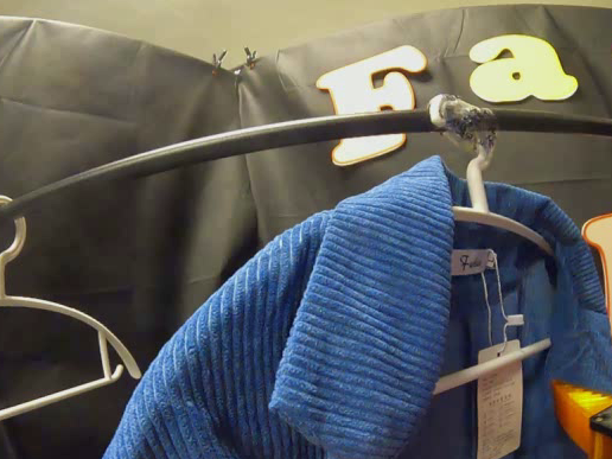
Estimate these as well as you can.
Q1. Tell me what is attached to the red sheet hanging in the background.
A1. The sheet is black, not red, and it has cut-out letters on it.

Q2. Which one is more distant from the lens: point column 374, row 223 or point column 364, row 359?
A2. Point column 374, row 223

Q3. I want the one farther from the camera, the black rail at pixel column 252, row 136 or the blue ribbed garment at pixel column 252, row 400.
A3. The black rail

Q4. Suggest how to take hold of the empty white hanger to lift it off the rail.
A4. Grip it near the hook's neck

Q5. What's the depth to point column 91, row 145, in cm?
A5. Around 60.6cm

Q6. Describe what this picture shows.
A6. A blue ribbed garment with a tag hangs on a white hanger from a dark curved rail, beside an empty white hanger and in front of a black sheet decorated with cut-out letters.

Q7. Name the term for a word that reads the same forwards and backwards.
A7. A palindrome

